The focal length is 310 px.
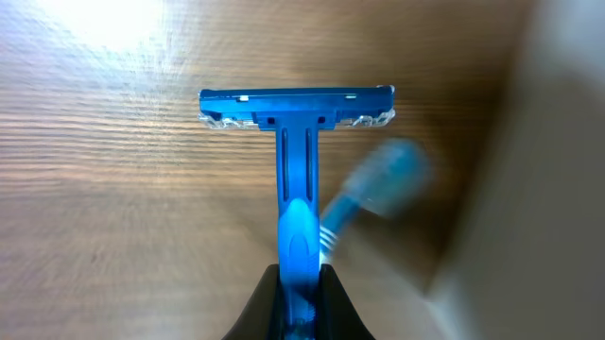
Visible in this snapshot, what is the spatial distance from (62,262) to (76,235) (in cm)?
2.1

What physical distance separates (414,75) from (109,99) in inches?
5.27

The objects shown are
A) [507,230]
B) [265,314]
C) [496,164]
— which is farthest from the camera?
[507,230]

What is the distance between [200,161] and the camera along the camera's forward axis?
14.7cm

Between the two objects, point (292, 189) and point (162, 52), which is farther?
point (162, 52)

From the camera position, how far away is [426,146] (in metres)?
0.155

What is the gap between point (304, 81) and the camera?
0.135 m

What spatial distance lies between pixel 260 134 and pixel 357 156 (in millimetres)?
49

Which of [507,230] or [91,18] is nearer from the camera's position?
[91,18]

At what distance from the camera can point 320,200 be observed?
16.3cm

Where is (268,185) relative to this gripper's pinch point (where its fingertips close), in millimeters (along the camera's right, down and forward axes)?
(-17, -26, 60)

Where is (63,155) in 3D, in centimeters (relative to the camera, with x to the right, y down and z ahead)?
(-11.0, -0.7, 13.8)

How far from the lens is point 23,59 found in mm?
120

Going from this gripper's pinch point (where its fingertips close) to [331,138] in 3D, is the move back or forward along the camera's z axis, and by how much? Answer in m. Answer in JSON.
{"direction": "forward", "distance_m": 0.053}

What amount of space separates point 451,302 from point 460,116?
5.37 inches

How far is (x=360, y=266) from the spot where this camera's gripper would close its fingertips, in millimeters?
102

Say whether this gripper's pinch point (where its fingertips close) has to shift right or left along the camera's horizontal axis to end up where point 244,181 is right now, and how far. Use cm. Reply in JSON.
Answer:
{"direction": "left", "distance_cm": 2.9}

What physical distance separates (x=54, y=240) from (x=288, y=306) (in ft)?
0.485

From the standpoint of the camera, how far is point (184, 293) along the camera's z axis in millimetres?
183

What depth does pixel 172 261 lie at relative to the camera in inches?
6.74

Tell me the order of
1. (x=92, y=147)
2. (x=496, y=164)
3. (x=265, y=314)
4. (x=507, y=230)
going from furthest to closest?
1. (x=507, y=230)
2. (x=496, y=164)
3. (x=92, y=147)
4. (x=265, y=314)

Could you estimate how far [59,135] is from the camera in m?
0.134

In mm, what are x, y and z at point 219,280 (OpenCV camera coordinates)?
(-50, 65, 181)

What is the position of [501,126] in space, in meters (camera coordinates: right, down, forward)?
(0.100, -0.023, 0.154)

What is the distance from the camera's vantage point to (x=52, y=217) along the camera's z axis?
152 millimetres

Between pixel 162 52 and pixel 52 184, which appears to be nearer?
pixel 162 52

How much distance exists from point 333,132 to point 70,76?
0.114 meters
